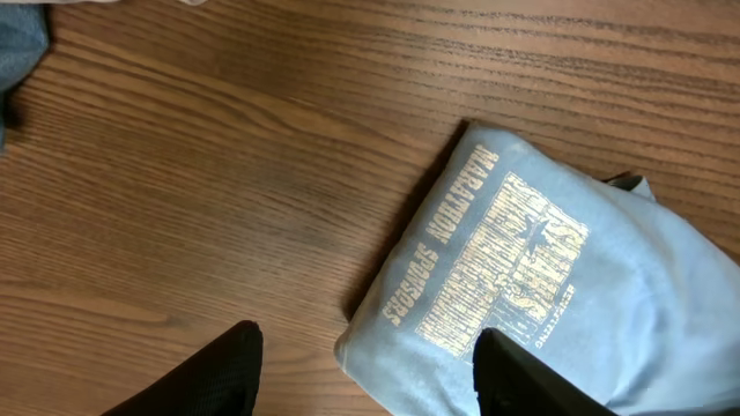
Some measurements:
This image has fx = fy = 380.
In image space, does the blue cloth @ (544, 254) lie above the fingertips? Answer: yep
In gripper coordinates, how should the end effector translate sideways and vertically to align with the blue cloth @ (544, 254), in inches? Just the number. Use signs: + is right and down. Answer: 3.4, 1.1
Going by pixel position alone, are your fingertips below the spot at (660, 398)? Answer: nope
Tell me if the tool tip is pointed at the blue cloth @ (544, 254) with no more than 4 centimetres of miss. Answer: nope
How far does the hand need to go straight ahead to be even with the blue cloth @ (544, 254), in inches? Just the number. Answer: 3.3
